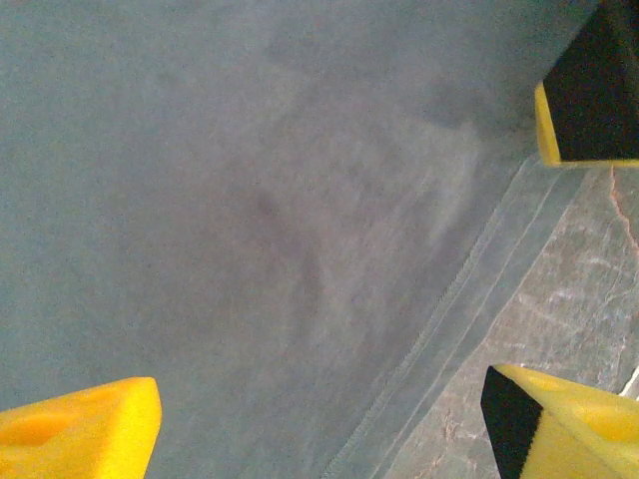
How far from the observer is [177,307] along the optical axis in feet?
0.592

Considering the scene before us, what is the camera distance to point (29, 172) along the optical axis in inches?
6.82

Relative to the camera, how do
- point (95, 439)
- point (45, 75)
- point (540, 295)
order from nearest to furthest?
point (95, 439) < point (45, 75) < point (540, 295)

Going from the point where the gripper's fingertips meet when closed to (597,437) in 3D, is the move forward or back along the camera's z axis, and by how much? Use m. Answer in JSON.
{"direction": "back", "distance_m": 0.033}

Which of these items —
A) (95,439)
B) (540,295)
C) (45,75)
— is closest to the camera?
(95,439)

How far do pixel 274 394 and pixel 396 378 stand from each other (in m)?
0.061

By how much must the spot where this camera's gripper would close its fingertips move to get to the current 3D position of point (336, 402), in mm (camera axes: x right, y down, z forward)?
(10, 44, 96)

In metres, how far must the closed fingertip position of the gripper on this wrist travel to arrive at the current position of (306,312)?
0.095

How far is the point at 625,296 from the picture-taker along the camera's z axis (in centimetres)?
21.0

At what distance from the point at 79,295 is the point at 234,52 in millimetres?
133

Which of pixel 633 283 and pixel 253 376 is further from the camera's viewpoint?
pixel 633 283

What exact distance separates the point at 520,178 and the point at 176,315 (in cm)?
18.5

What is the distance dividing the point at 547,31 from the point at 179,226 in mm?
214

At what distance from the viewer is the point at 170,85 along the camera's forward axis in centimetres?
18.1

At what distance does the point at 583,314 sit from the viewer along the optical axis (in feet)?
0.680

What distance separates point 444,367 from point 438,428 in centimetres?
3.1

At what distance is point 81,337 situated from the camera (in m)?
0.175

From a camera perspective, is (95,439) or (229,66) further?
(229,66)

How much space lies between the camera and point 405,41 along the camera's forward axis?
19.6 centimetres

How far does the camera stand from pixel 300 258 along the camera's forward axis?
7.40 inches

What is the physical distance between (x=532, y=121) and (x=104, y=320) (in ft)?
0.764

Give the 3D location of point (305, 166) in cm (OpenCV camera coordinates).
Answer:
(-0.5, -3.6, 18.9)

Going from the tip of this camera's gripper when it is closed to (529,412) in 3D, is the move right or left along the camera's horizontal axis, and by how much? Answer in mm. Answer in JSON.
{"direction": "right", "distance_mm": 40}

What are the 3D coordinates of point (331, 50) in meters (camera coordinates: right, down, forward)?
(0.008, -0.093, 0.191)

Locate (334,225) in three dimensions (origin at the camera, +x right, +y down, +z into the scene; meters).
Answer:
(0.010, -0.007, 0.190)

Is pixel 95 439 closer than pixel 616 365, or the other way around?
pixel 95 439

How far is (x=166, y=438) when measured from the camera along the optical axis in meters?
0.179
